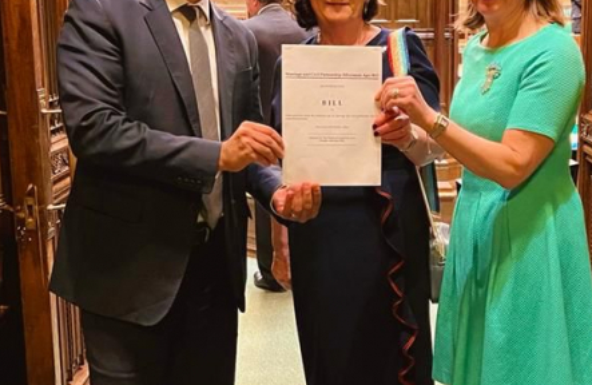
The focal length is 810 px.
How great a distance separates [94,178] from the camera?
1.78 m

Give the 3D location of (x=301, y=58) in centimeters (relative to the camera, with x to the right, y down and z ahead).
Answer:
(1, -28, 168)

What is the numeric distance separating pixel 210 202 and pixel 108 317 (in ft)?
1.11

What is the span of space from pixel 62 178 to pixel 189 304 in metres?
0.99

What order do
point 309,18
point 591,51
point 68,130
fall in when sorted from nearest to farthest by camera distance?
point 68,130 < point 309,18 < point 591,51

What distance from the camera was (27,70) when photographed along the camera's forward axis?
2.24 meters

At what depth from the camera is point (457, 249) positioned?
6.43ft

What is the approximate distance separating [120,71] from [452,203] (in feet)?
13.4

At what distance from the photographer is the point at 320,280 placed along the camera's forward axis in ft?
6.73

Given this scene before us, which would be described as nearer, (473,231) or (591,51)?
(473,231)

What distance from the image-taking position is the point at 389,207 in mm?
1990

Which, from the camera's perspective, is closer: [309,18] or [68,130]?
[68,130]

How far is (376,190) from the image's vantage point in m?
1.99

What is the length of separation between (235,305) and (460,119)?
71 cm

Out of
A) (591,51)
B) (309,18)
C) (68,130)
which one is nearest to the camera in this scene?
(68,130)

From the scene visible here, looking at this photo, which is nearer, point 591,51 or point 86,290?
point 86,290

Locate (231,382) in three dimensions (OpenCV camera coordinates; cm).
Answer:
(-16, 48, 207)

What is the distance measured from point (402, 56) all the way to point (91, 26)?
0.74 metres

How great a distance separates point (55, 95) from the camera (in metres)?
2.79

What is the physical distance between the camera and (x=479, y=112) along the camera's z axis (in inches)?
71.9

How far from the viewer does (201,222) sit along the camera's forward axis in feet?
6.08

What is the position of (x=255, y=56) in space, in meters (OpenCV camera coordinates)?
(-0.10, -0.33, 1.97)

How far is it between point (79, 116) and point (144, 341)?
540 mm
